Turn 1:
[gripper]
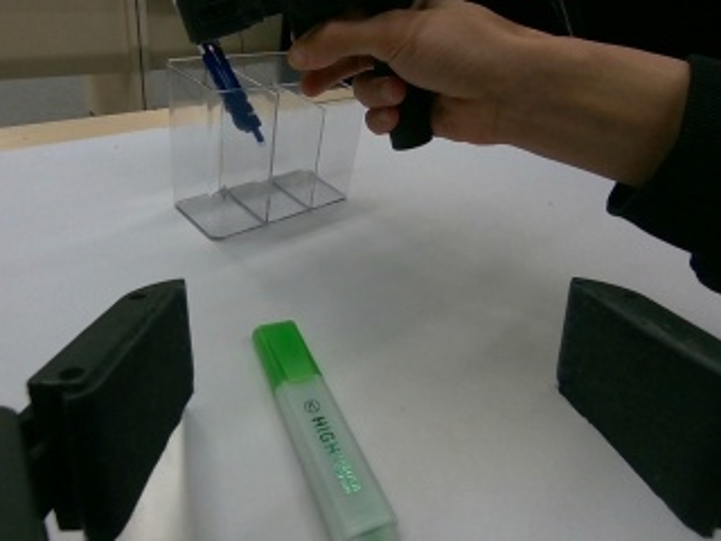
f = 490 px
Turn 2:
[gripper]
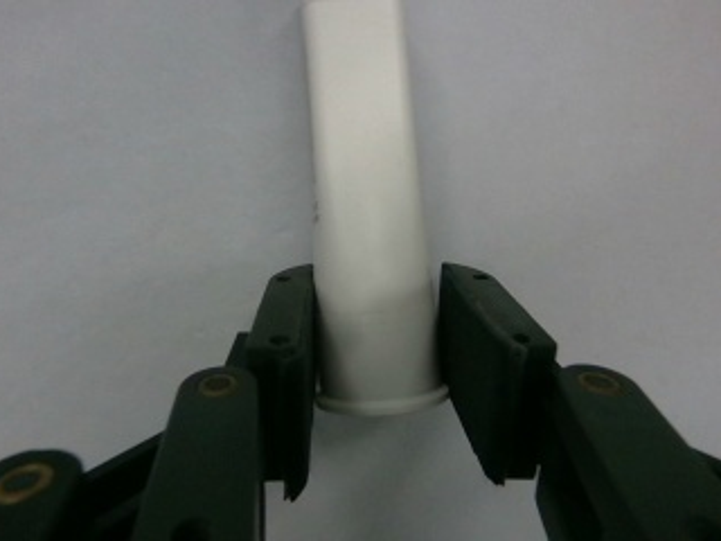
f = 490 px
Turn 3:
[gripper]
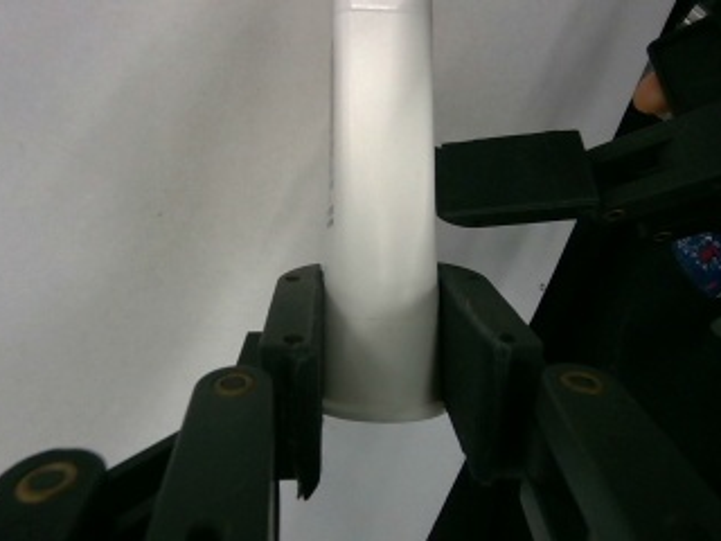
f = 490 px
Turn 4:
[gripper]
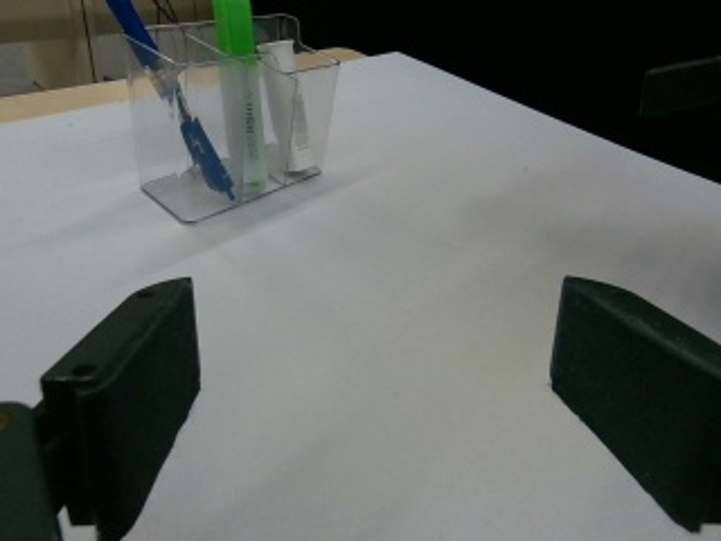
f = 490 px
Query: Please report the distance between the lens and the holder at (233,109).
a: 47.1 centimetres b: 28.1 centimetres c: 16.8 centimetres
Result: b
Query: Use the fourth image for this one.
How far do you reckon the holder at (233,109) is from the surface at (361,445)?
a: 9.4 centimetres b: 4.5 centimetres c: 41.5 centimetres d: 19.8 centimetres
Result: d
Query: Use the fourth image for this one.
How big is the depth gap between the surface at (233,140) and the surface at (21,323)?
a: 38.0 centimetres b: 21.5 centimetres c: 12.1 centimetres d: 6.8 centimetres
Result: d
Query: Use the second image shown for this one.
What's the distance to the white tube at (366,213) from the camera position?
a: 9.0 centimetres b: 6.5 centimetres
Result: a
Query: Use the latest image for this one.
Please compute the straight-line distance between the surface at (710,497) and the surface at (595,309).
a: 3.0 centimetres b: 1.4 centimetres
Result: a
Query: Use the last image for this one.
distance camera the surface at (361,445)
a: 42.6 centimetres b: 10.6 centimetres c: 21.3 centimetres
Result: c
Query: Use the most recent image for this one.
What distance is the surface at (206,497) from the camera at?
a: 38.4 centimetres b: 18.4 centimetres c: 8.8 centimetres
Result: b
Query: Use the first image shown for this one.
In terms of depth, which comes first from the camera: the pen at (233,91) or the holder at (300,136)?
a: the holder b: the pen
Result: b
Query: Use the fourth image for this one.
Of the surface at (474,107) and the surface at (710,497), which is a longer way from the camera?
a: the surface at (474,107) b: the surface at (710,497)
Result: a
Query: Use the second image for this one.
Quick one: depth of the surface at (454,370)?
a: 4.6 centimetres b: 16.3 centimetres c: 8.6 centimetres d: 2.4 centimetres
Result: c
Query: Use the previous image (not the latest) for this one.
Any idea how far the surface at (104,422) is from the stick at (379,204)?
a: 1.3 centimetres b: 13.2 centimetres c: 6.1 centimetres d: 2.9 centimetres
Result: b
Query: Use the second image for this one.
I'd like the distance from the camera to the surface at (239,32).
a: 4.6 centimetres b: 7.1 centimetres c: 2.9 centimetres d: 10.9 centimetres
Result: d
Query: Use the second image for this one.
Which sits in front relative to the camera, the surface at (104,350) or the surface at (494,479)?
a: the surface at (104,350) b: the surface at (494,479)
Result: b
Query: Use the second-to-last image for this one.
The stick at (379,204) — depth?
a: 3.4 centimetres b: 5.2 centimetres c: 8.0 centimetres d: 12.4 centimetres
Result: c
